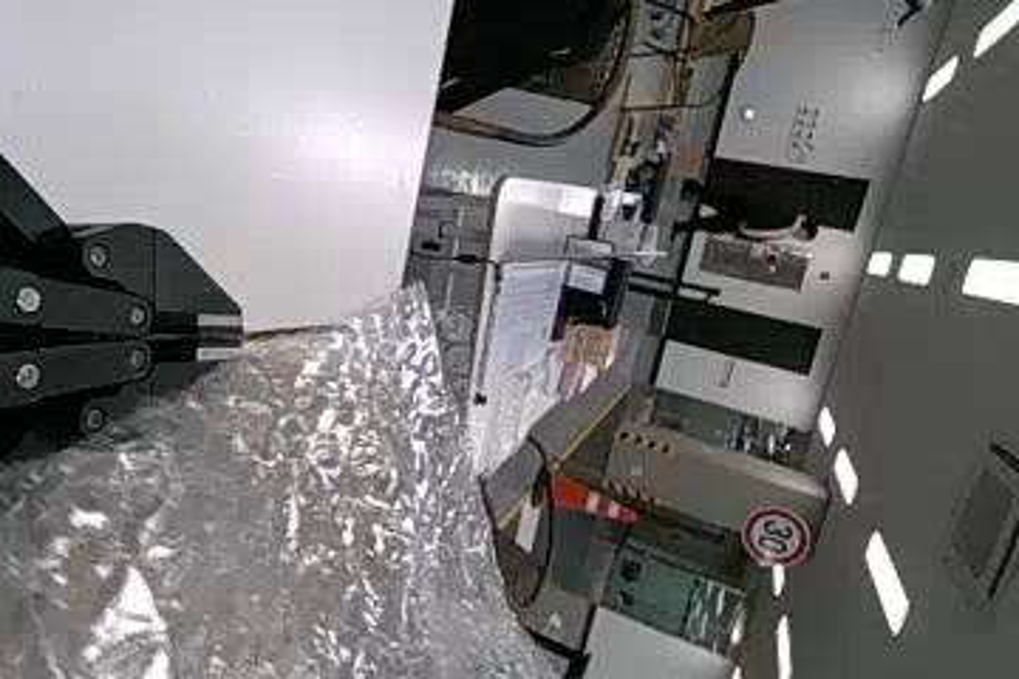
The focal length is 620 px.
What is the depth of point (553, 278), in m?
1.356
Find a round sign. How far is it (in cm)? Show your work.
Location: (776, 533)
Opposite edges: (743, 537), (810, 537)
Span in the image = 810 − 743 = 67 px
Real span ≈ 46.2 cm
Depth = focal length × real span / span in the image = 620 × 46.2 / 67 = 427.5 cm
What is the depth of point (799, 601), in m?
6.988
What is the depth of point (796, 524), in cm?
440.3
